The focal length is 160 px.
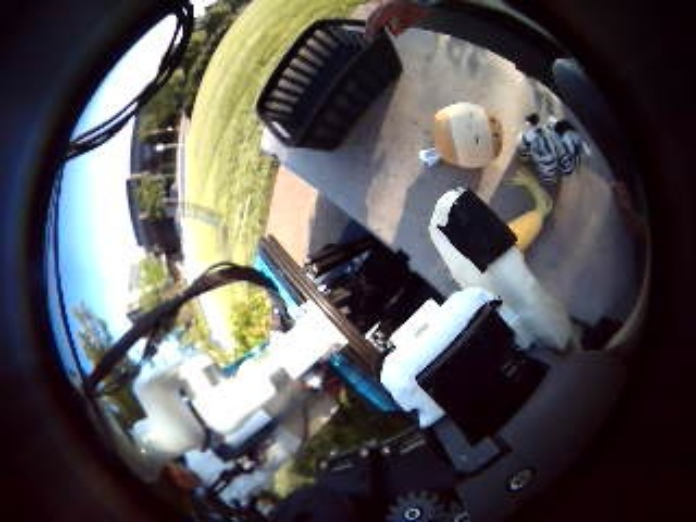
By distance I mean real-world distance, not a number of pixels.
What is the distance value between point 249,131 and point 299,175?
6.369 ft

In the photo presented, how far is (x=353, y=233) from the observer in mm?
726

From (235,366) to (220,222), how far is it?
1840mm

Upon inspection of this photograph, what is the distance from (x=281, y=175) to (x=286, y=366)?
1593mm

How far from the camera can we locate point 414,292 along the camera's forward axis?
513 mm

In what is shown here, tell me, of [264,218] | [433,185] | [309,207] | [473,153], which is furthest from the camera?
[264,218]

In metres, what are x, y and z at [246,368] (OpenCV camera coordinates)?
(-0.209, 0.230, 0.266)

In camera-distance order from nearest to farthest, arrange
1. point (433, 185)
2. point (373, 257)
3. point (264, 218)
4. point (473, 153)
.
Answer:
1. point (473, 153)
2. point (433, 185)
3. point (373, 257)
4. point (264, 218)

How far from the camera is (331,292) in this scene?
59.5cm

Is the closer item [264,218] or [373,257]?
[373,257]

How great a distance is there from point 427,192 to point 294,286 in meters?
0.38

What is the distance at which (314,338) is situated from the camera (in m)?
0.35

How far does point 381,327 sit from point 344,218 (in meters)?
0.90

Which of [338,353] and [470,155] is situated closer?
[470,155]

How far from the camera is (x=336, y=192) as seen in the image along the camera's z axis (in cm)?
47.4

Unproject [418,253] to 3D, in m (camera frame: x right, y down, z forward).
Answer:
(0.174, -0.010, 0.390)

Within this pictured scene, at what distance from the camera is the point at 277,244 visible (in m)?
0.45

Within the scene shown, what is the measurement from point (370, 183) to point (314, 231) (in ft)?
3.32

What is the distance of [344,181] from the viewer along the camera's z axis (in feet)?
1.46

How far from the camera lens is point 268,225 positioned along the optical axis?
69.47 inches

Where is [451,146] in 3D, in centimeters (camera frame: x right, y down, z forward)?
(16.8, -18.1, 21.0)

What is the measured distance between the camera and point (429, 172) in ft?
1.02

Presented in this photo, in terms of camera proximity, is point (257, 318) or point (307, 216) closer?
point (307, 216)
